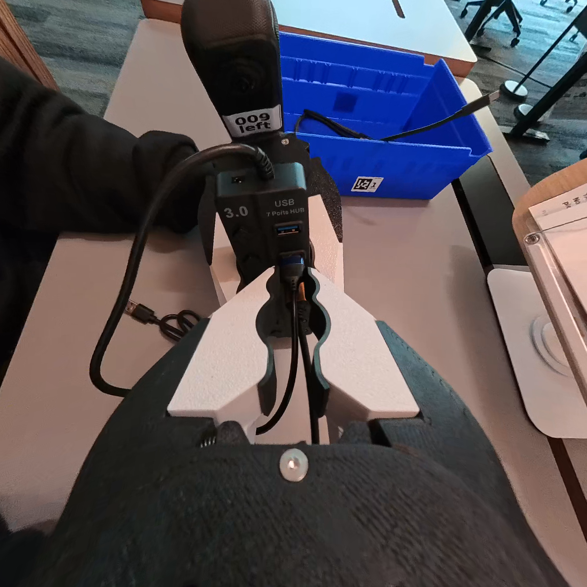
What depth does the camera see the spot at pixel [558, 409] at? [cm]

About 30.6 cm.

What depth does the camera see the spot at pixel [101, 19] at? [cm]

About 166.1 cm.

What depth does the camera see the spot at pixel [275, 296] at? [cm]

About 13.0 cm.

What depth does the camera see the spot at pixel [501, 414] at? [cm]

About 29.6 cm.

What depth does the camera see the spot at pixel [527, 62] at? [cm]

About 248.5 cm.

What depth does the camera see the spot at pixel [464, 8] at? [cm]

About 262.4 cm.

